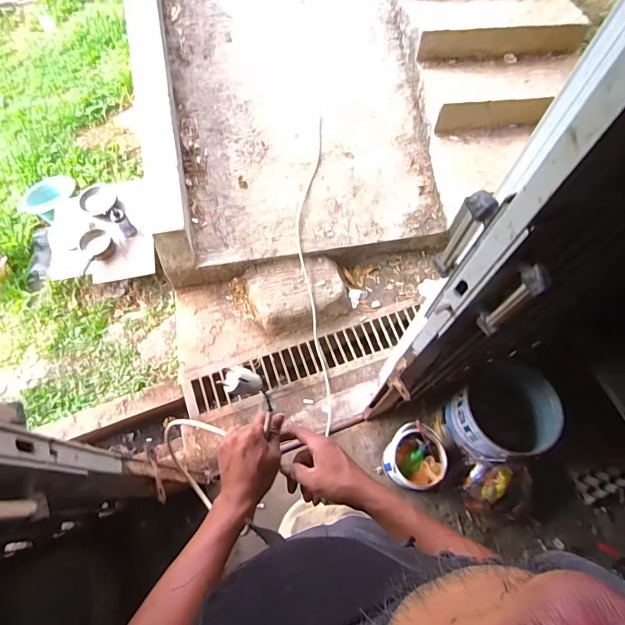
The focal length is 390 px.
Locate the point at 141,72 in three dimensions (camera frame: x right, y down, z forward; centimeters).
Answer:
(-69.3, -97.3, 156.3)

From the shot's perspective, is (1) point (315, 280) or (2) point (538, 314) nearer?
(2) point (538, 314)

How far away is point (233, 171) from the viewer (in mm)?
1689

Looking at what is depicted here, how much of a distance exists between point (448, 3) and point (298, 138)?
945 millimetres

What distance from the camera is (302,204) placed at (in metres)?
1.71

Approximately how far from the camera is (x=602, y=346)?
118.3 centimetres

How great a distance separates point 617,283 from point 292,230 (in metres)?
1.14

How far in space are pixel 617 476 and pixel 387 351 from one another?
0.88 metres

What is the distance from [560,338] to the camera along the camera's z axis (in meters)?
1.32

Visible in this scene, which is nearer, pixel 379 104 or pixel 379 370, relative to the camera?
pixel 379 370

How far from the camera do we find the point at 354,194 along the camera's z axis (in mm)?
1735

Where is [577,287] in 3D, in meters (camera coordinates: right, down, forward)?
(0.796, -0.076, 1.158)

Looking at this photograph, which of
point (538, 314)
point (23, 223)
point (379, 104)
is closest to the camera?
point (538, 314)

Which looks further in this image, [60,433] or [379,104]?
[379,104]

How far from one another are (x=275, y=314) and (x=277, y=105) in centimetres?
94.3

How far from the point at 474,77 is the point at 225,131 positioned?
1189 mm

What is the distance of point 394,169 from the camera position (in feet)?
5.78

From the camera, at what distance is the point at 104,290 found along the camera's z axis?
1.97 m

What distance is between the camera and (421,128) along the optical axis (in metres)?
1.78

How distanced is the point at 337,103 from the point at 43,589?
6.808 ft

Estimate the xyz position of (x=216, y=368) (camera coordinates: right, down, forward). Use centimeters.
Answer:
(-38.6, 22.3, 154.5)

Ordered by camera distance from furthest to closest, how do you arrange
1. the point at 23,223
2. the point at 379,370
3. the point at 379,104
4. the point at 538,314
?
the point at 23,223, the point at 379,104, the point at 379,370, the point at 538,314

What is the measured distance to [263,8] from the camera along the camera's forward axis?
1791 millimetres
